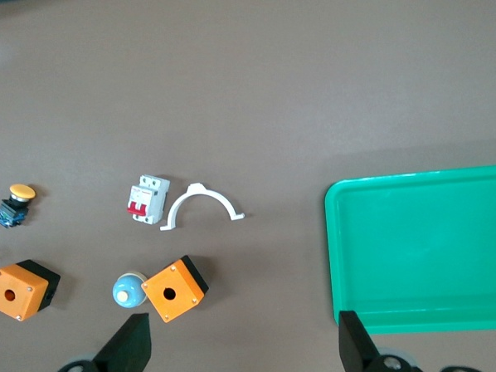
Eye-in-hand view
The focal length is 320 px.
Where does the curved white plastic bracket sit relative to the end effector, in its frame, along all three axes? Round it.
left 4 in; up 1 in; forward 16 in
